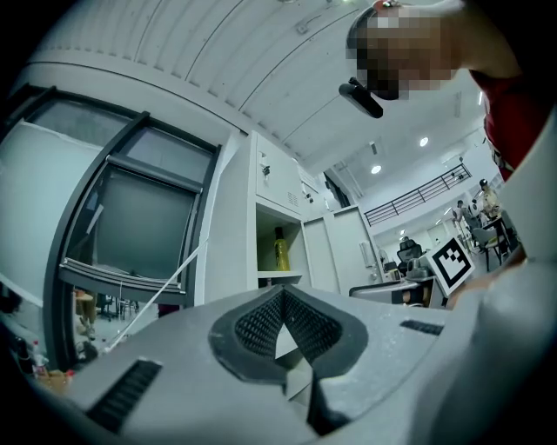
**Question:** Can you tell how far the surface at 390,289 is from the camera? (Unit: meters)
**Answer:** About 0.137 meters

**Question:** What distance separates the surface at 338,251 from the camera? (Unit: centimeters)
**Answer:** About 46.3 centimeters

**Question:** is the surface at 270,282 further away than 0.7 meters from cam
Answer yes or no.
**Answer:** No

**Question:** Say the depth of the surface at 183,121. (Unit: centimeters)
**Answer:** About 101.6 centimeters

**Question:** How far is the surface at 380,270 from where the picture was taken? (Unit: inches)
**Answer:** About 14.3 inches

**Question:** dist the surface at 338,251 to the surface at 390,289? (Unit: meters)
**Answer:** About 0.334 meters

